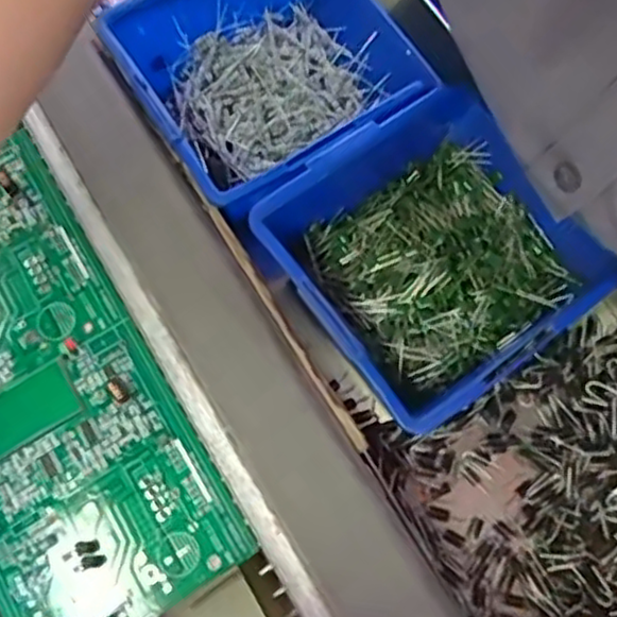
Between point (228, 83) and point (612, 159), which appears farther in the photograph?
point (228, 83)

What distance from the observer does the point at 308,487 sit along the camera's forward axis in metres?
0.286

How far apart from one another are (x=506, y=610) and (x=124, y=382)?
0.629ft

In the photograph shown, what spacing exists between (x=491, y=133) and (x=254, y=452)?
0.190m

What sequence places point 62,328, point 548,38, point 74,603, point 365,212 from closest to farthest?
1. point 548,38
2. point 74,603
3. point 62,328
4. point 365,212

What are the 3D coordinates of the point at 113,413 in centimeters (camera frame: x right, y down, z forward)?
(-8.1, 4.4, 30.5)

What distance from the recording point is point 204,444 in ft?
0.973

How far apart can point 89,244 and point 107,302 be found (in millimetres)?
28

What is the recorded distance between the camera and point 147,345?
31.5cm

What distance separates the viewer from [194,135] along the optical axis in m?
0.370

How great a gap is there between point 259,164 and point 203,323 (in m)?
0.105

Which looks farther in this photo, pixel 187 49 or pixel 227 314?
pixel 187 49

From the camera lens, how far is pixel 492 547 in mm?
330

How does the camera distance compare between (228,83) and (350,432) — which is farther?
(228,83)

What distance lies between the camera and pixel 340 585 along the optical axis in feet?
0.893

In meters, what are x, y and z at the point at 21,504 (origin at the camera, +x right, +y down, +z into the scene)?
(-0.115, 0.079, 0.295)

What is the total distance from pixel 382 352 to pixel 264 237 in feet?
0.241

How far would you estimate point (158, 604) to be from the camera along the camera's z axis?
28.4cm

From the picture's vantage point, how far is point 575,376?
13.77 inches

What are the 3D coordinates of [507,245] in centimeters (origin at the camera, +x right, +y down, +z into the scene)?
(9.5, -3.0, 34.7)

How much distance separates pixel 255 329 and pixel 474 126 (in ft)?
0.493

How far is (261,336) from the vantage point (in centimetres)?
30.7

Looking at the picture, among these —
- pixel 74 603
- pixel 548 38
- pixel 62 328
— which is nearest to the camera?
pixel 548 38
